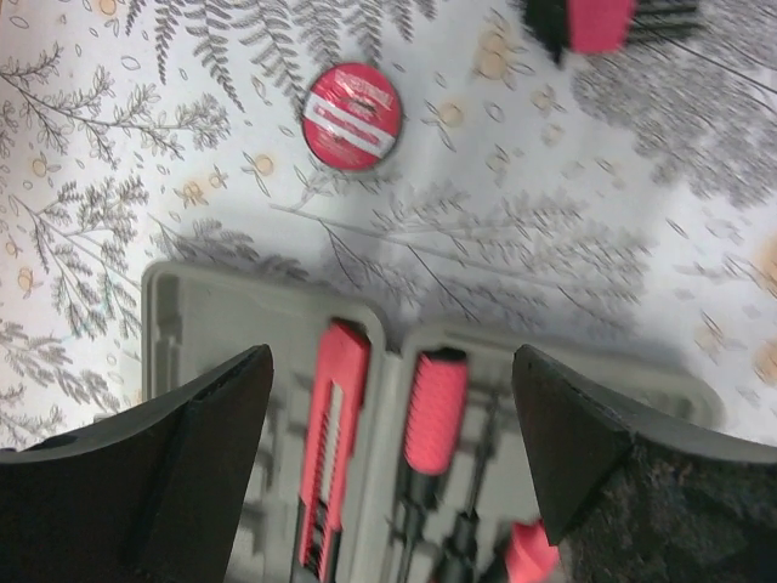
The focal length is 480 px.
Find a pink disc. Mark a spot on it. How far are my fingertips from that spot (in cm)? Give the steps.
Where the fingertips would meet: at (390, 356), depth: about 14.9 cm
Pink disc: at (350, 118), depth: about 19.3 cm
Ahead = object depth - fingertip depth = 19.3 - 14.9 = 4.4 cm
Right of the fingertips: about -1.7 cm
Down from the fingertips: about -9.1 cm
Distance = sqrt(ahead^2 + right^2 + down^2) = sqrt(4.4^2 + (-1.7)^2 + (-9.1)^2) = 10.2 cm
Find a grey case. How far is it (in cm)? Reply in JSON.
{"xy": [208, 310], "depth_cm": 24.1}
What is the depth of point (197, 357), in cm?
24.9
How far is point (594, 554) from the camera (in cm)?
8.8
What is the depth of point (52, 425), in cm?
29.7
